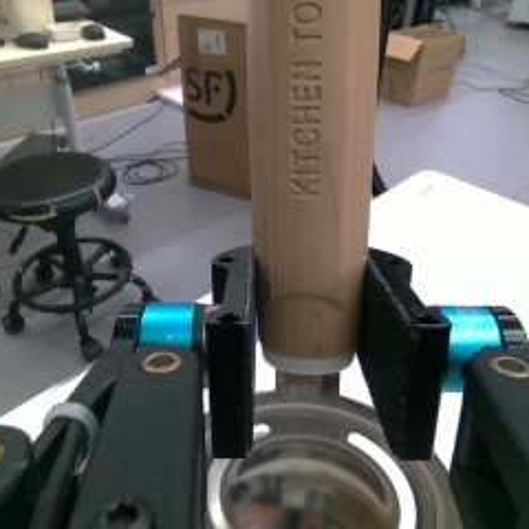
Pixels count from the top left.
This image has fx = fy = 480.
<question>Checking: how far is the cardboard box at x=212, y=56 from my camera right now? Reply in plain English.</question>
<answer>67.0 in.</answer>
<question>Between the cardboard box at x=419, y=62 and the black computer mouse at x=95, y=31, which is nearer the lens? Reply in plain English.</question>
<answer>The black computer mouse sits closer.</answer>
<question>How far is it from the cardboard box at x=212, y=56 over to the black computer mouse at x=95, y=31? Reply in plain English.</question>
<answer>Approximately 16.4 in.</answer>
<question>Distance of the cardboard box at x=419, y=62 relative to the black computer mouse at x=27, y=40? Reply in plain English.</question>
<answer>Around 88.9 in, point to point.</answer>
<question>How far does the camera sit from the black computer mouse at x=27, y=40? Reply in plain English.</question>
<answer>Approximately 53.7 in.</answer>
